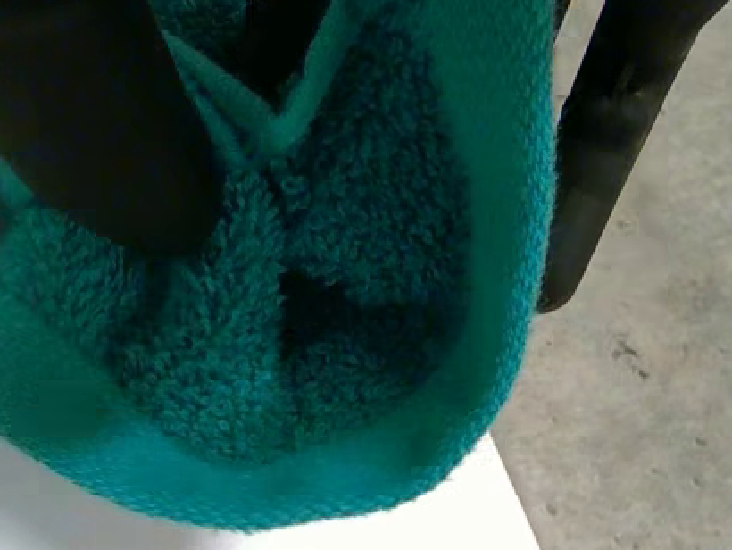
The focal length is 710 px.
how much further is point (688, 265) than point (591, 202) from the cam
(in inches)
=> Looks like 13.4in.
At what distance from the camera does point (686, 534) appear (inches)?
=> 18.1in from the camera.
depth from camera for point (582, 381)
(in inches)
=> 19.0in.
Say the depth of point (645, 268). (in inches)
=> That's 18.6in.
Give me the depth of point (602, 543). (in inches)
=> It's about 18.8in away.
How much distance separates the camera from point (700, 115) (inches)?
=> Roughly 18.3in from the viewpoint.
